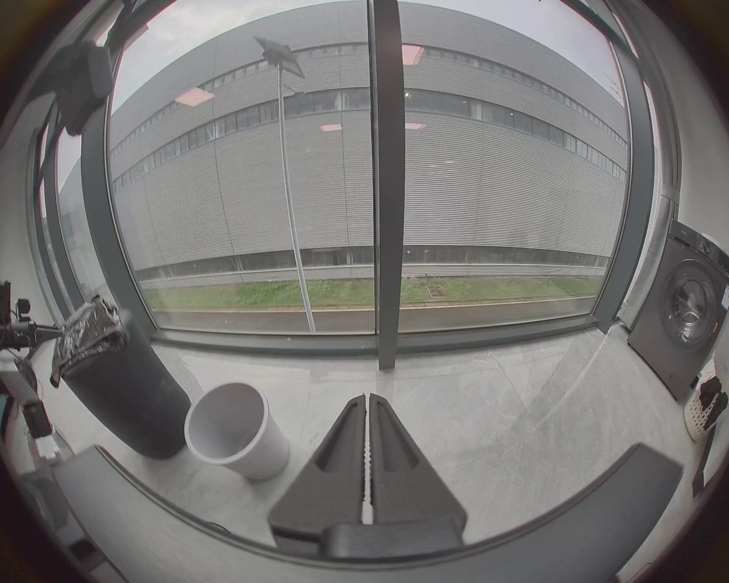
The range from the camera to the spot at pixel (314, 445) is 49.1 centimeters.
